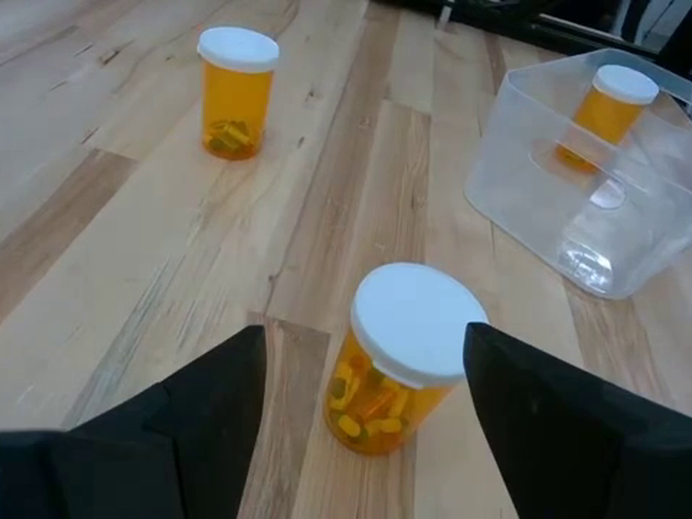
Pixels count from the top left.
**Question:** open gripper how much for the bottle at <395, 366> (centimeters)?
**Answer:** Probably around 4.0 cm.

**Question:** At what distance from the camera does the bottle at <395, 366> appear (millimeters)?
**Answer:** Around 142 mm.

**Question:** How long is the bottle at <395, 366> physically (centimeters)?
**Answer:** I make the bottle at <395, 366> about 7.8 cm.

